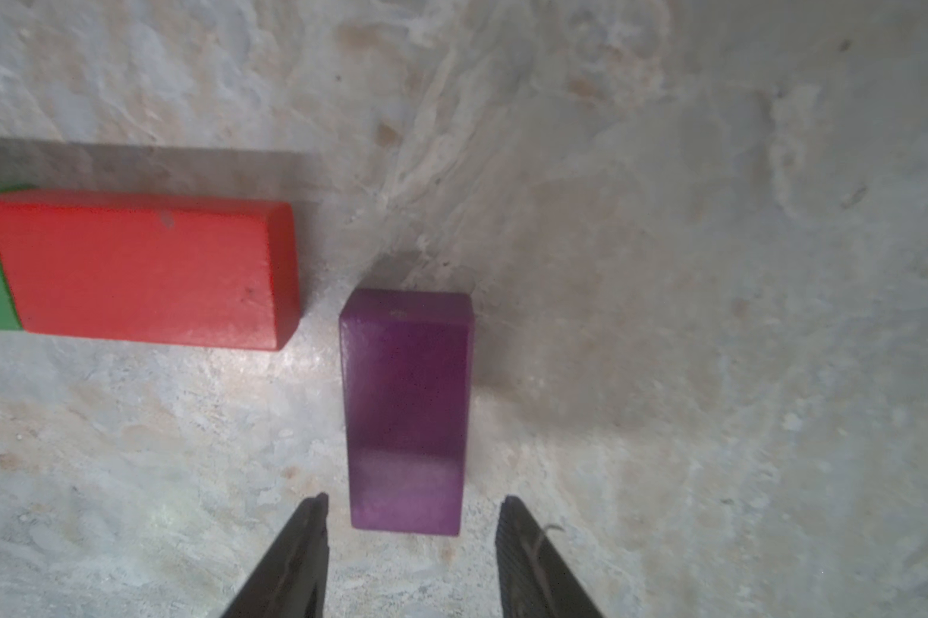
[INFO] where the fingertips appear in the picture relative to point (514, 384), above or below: Below.
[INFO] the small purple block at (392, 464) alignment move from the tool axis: Left by 0.5 cm / up by 1.0 cm.
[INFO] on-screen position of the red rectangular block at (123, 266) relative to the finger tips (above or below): Above.
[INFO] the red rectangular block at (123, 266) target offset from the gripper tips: Left by 6.2 cm / up by 5.2 cm / forward by 1.5 cm.
